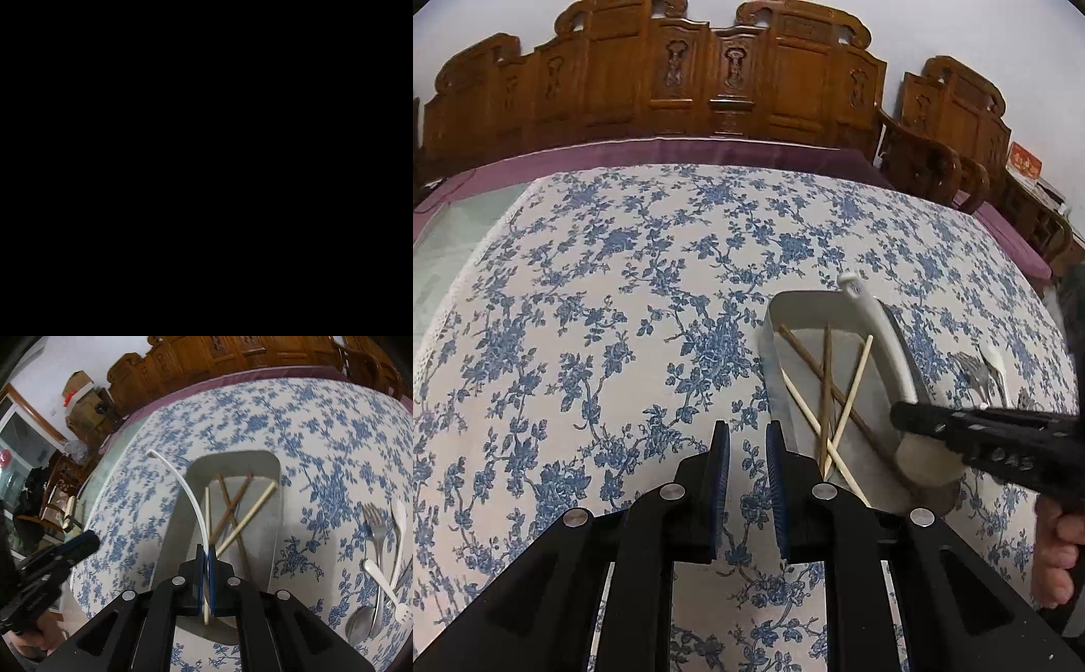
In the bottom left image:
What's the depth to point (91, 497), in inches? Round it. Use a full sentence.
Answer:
The depth of point (91, 497) is 20in.
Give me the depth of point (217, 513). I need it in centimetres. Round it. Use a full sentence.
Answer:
Relative to the camera, point (217, 513) sits at a depth of 22cm.
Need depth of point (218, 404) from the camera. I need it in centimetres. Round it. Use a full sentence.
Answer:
Looking through the camera, point (218, 404) is about 38cm away.
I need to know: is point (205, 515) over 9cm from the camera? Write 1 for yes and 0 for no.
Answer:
1
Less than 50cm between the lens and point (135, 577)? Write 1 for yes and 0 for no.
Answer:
1
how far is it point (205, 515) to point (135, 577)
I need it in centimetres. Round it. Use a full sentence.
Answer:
Point (205, 515) and point (135, 577) are 16cm apart.
